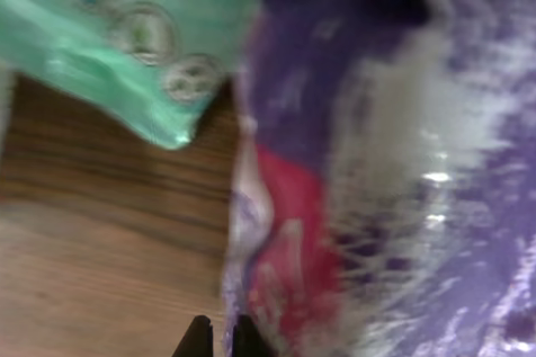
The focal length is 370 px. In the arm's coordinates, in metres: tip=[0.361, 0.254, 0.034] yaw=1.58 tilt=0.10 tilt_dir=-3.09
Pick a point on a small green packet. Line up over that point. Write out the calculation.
Small green packet: at (50, 35)
Spot straight below the gripper: (219, 258)
Gap right in the picture: about -0.035 m
Gap up in the picture: about 0.072 m
Picture right, in the arm's axes = (cos(yaw), sin(yaw)) = (cos(1.58), sin(1.58)) = (-0.009, 1.000)
Picture up, in the arm's axes = (-sin(yaw), cos(yaw)) = (-1.000, -0.009)
Move = gap right * picture right + gap up * picture up = -0.035 * (-0.009, 1.000) + 0.072 * (-1.000, -0.009) = (-0.072, -0.036) m
New position = tip + move = (0.361, 0.254) + (-0.072, -0.036) = (0.289, 0.218) m
Distance to move = sqrt((-0.072)^2 + (-0.036)^2) = 0.080 m
Lined up to begin with (within 0.02 m)? 0.080 >= 0.02, so no
